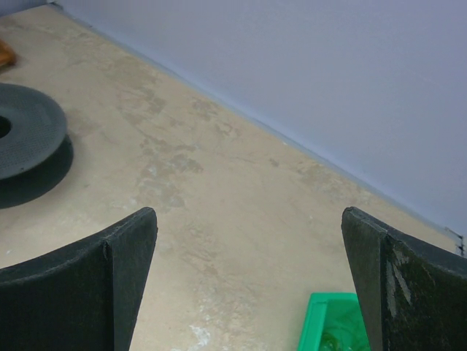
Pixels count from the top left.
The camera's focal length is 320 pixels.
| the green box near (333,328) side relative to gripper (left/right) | Right. |
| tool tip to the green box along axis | 0.039m. |
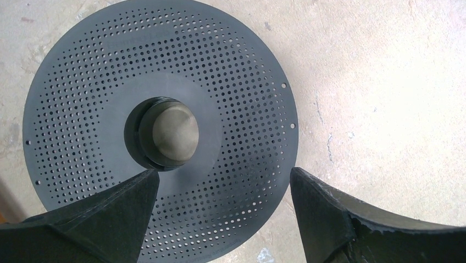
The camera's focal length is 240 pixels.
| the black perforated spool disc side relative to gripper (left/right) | Left. |
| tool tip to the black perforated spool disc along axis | 0.077m. |
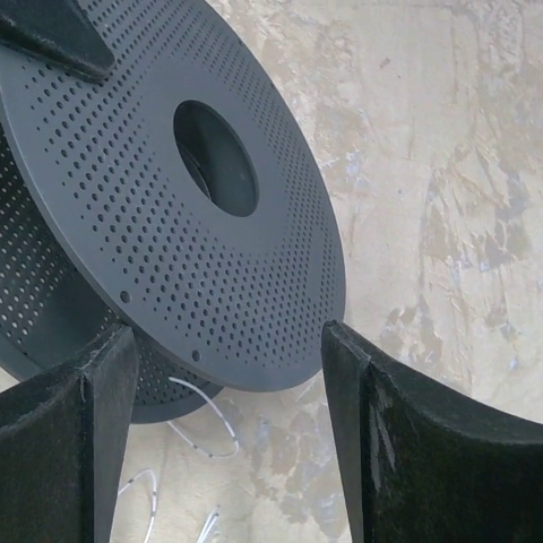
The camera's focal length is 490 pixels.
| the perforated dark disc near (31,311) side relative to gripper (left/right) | Left. |
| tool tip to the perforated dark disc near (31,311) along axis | 0.026m. |
